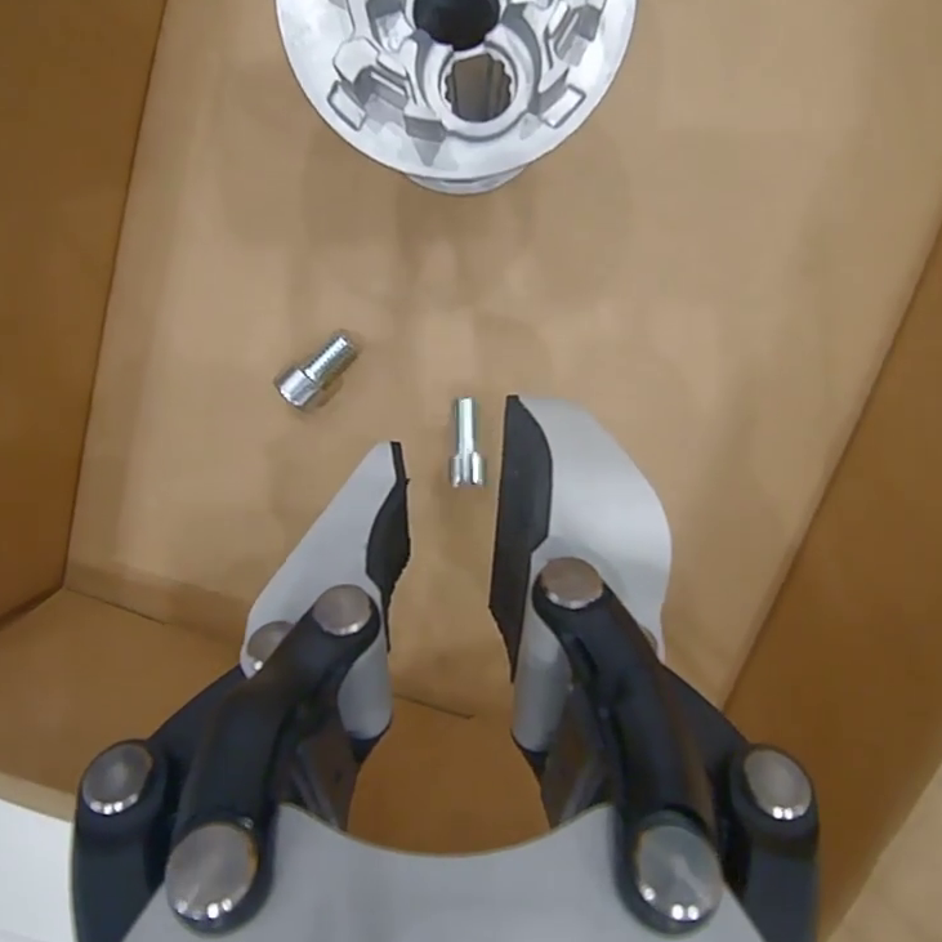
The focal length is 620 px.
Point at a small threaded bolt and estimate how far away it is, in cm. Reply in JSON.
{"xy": [306, 387], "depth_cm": 16.4}
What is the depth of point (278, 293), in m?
0.169
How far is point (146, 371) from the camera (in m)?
0.172
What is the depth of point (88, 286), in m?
0.157
